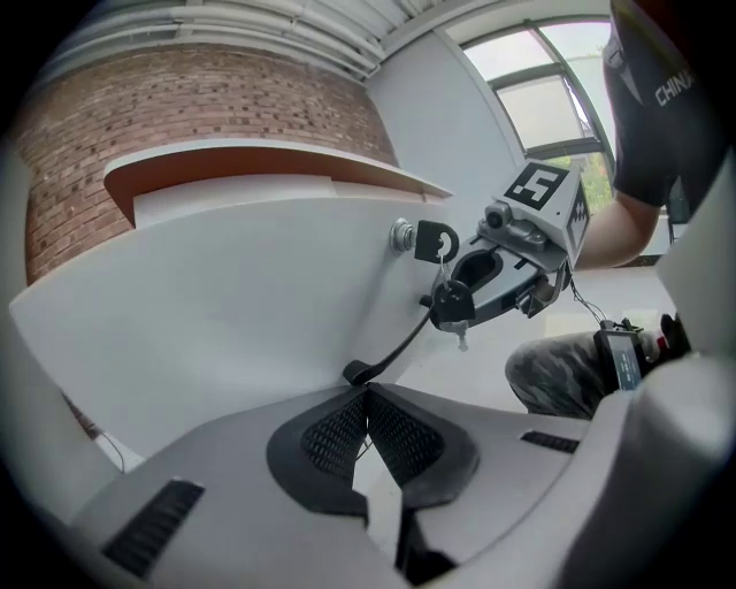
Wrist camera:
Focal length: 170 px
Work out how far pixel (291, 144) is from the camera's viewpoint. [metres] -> 0.187
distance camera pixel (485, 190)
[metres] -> 1.288
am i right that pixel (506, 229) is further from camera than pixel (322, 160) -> nope
